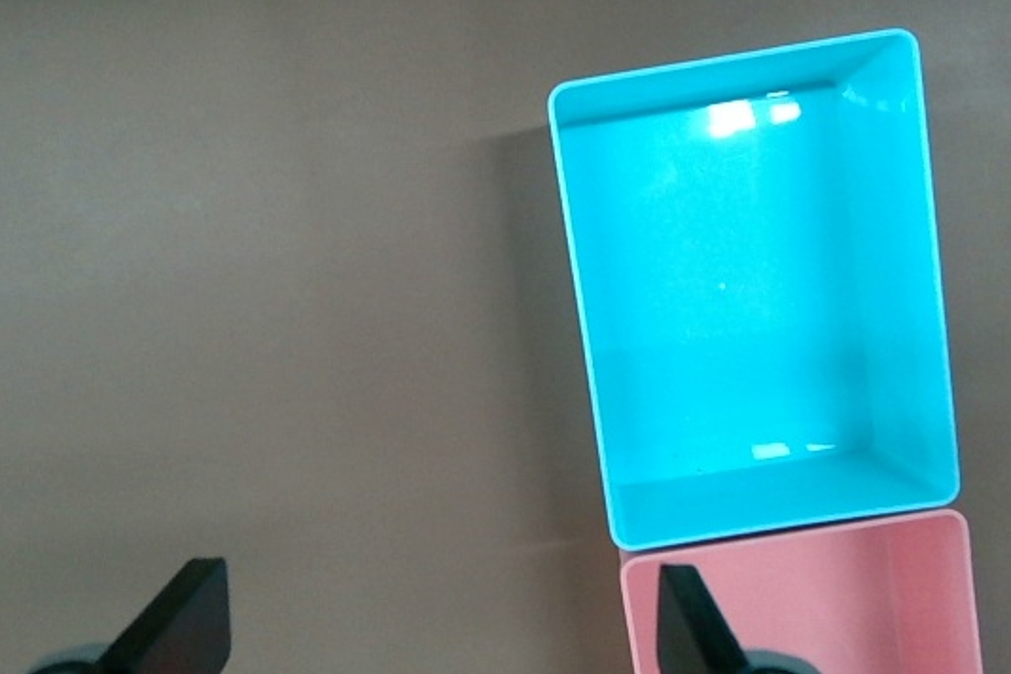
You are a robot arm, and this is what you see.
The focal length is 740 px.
Question: In standard image coordinates, is the x value of the pink bin located at 866,599 greater than half the image width?
Answer: yes

Question: To slide the blue bin located at 748,192 away from the centre of the photo, which side of it should you push on, right or left?
Answer: left

Question: Is the blue bin located at 748,192 farther from the right or left edge of the photo?
Answer: left

Question: Which thirds line could the pink bin located at 866,599 reach without crossing the centre of the frame: right or left?
Answer: right

